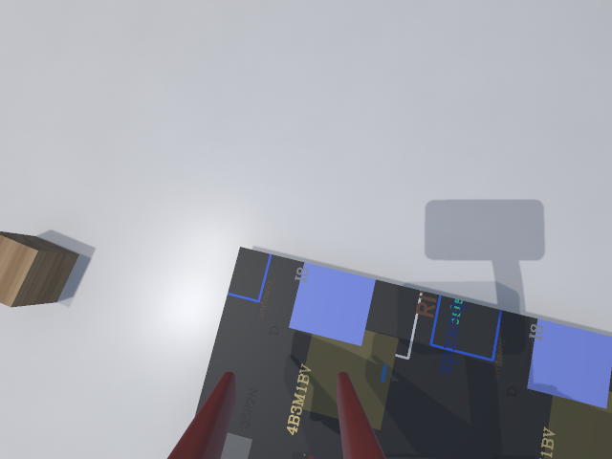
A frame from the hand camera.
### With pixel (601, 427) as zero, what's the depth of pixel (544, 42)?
Looks like 5 cm.

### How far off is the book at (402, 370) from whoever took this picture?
The book at (402, 370) sits about 20 cm away.

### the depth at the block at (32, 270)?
It's 20 cm away.

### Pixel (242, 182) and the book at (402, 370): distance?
Close to 16 cm.

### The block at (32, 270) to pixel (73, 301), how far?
I'd say 4 cm.

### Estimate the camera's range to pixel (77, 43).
Approximately 25 cm.

